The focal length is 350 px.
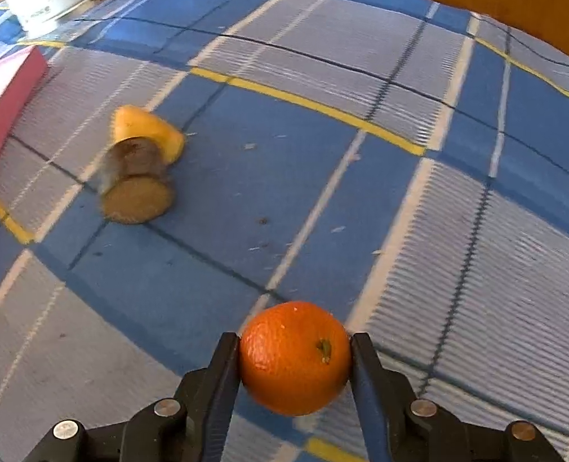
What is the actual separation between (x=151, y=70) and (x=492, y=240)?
0.250m

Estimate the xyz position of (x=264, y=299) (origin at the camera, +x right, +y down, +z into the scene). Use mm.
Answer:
(-9, 29, 146)

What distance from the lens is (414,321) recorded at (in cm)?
13.8

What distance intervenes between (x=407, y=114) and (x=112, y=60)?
23.4 cm

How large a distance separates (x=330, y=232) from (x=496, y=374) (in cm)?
10.3

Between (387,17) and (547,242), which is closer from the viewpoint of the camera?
(547,242)

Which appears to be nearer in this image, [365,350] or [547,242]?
[365,350]

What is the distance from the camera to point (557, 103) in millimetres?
199

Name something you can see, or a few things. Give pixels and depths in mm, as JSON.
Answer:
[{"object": "blue checked cloth", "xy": [499, 205], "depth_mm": 161}, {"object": "brown cut chunk", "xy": [137, 191], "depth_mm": 147}]

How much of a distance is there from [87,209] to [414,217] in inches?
6.88

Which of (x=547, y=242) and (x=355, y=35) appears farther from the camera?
(x=355, y=35)

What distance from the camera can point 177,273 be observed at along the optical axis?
153 millimetres

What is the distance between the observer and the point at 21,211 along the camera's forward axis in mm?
174

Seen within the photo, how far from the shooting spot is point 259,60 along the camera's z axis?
222 mm

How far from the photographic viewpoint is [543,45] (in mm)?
238

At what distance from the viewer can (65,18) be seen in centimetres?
30.2

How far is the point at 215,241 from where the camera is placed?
16.1cm

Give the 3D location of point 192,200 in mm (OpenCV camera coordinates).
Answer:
(-47, -16, 172)
